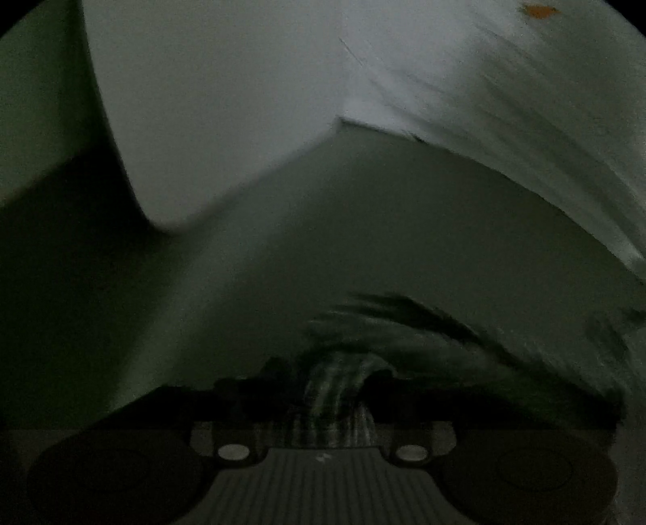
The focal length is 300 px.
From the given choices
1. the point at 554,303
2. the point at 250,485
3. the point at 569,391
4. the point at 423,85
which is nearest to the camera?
the point at 250,485

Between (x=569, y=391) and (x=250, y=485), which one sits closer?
(x=250, y=485)

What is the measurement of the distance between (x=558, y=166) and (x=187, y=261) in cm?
48.3

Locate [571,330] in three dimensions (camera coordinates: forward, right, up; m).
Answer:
(0.219, 0.245, -0.036)

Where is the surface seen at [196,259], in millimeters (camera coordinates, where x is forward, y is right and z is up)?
(266, -118, 33)

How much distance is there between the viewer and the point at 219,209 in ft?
1.018

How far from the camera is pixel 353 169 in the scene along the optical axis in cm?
35.9

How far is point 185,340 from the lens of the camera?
0.215m

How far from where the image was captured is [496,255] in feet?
0.906

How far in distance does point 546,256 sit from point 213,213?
383 mm

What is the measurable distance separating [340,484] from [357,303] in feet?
0.621

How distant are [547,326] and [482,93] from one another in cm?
30.9

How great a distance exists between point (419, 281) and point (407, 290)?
17 mm

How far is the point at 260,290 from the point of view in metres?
0.245

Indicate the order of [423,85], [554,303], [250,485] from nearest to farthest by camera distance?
[250,485], [554,303], [423,85]

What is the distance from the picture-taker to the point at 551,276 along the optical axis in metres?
0.262

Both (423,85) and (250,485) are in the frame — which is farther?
(423,85)

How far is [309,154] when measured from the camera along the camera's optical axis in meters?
0.383

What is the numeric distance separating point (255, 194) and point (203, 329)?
176 mm

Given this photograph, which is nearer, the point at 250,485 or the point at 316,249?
the point at 250,485

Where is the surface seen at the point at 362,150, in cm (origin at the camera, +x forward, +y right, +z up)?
(38.9, 5.8, 20.2)

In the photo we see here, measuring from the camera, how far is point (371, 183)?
1.115 feet

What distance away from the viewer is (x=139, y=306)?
0.755 feet
